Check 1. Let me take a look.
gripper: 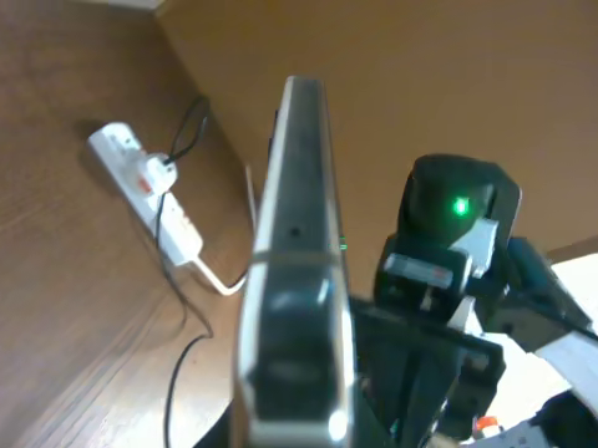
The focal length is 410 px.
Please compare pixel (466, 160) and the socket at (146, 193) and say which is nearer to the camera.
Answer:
Pixel (466, 160).
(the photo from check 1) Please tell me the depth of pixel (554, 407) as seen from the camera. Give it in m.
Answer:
0.441 m.
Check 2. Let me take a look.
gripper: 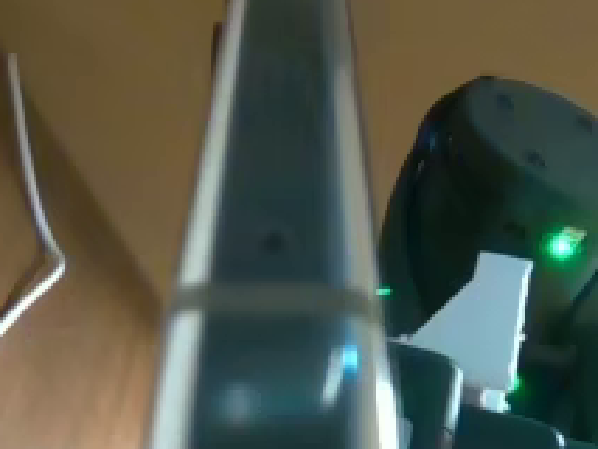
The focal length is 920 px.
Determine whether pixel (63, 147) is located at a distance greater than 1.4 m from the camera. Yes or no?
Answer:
No.
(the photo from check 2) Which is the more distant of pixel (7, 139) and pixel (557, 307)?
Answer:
Pixel (7, 139).
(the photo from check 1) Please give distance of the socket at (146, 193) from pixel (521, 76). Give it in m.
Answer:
0.689 m.
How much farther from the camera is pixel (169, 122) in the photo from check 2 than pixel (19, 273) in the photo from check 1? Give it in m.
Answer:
0.562 m.
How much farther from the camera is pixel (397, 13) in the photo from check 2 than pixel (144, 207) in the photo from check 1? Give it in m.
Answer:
0.317 m.
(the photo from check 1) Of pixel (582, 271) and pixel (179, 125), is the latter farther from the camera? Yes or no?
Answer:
No.
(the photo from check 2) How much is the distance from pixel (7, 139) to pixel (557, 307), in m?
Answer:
0.692 m.
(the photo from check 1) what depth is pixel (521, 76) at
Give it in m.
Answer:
0.740 m.
